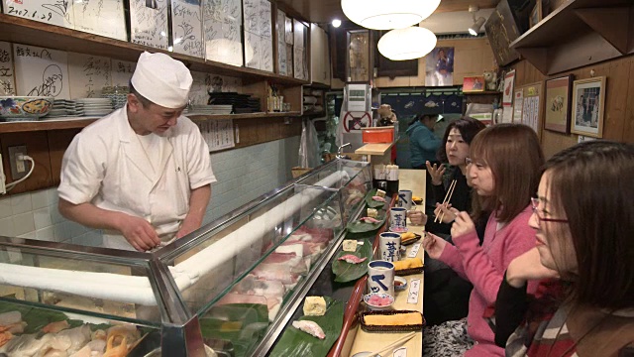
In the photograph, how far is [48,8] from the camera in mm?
2104

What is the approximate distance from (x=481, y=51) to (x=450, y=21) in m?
1.09

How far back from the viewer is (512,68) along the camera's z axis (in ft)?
18.1

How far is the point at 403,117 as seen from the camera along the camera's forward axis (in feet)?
26.5

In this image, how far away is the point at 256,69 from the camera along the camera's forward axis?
442 cm

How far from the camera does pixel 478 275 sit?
158cm

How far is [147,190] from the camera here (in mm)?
2076

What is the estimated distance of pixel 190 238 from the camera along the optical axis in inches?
50.1

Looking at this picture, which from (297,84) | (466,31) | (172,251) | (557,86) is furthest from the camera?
(466,31)

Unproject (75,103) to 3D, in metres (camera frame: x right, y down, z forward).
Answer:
(-1.39, -0.43, 2.32)

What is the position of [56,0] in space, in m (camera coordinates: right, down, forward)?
(-1.39, -0.95, 2.16)

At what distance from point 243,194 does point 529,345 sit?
402 centimetres

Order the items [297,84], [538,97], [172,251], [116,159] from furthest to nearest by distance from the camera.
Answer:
[297,84]
[538,97]
[116,159]
[172,251]

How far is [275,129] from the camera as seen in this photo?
5.92 metres

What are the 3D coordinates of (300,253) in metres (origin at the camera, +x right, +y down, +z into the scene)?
(-0.07, 0.33, 1.75)

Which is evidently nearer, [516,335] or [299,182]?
[516,335]

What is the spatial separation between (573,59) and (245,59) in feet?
9.83

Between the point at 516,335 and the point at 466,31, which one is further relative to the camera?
the point at 466,31

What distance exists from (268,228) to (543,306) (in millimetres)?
1012

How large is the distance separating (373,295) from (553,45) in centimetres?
321

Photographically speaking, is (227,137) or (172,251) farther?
(227,137)

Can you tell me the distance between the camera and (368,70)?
702 centimetres

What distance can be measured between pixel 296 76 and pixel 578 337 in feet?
17.0
